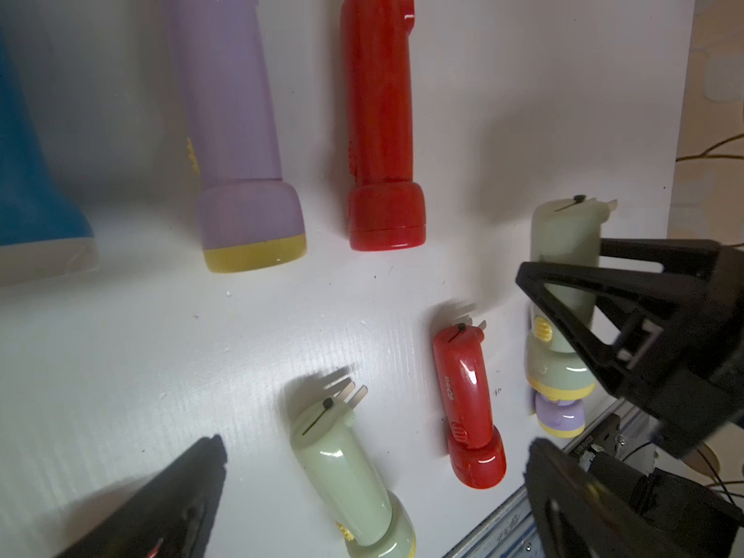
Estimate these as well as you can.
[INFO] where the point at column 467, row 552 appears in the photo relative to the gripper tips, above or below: Below
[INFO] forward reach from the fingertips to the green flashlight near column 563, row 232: 5 inches
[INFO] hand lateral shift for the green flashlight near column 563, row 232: 5 inches right
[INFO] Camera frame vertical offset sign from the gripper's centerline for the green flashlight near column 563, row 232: Up
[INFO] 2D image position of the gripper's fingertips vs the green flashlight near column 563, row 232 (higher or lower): Lower
